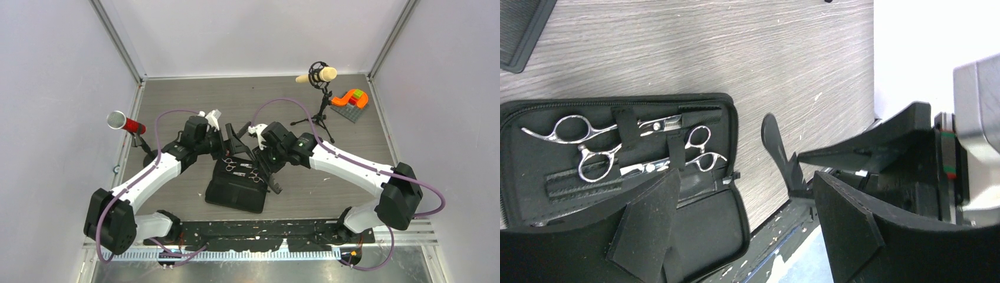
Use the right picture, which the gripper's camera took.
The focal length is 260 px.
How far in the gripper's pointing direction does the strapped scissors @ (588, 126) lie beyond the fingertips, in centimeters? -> 6.1 centimeters
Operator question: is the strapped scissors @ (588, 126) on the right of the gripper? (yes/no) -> no
